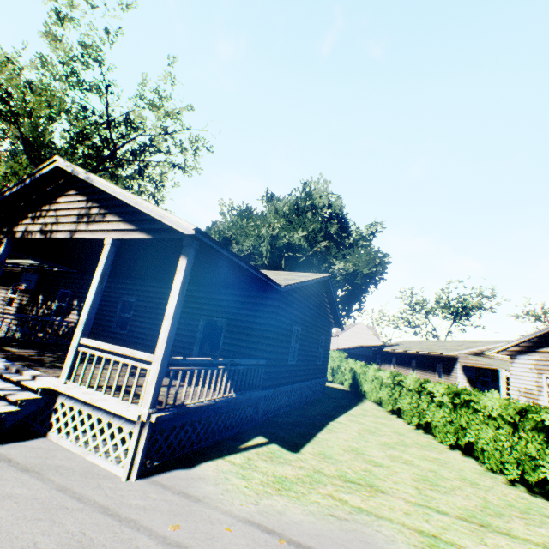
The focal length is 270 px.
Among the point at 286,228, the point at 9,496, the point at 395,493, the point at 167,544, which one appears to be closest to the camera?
the point at 167,544

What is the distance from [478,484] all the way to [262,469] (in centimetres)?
603

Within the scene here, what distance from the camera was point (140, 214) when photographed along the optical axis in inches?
261

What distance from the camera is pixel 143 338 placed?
12.0 meters

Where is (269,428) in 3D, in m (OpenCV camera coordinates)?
(-0.15, 5.04, 8.98)

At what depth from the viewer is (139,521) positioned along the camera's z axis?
3832 millimetres

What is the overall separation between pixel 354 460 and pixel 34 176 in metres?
12.3

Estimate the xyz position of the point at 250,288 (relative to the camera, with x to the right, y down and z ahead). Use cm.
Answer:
(-88, 53, 1026)

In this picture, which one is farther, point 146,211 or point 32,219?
point 32,219

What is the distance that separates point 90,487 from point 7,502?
3.27 feet

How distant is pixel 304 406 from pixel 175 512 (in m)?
10.1

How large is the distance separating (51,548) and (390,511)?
539 centimetres

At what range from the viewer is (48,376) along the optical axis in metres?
6.38

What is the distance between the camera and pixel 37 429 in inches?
235

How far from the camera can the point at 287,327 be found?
36.5 ft

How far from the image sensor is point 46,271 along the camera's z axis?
1631 cm

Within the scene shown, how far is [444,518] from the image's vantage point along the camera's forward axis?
5.34 m

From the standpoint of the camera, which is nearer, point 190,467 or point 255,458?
point 190,467

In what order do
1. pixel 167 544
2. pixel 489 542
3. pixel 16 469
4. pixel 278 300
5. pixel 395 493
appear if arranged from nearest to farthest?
pixel 167 544 → pixel 16 469 → pixel 489 542 → pixel 395 493 → pixel 278 300

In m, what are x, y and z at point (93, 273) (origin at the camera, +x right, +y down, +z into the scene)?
(-8.94, -0.06, 13.59)

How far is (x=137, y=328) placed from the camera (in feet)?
40.3

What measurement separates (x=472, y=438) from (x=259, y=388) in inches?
290

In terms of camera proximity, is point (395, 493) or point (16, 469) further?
point (395, 493)
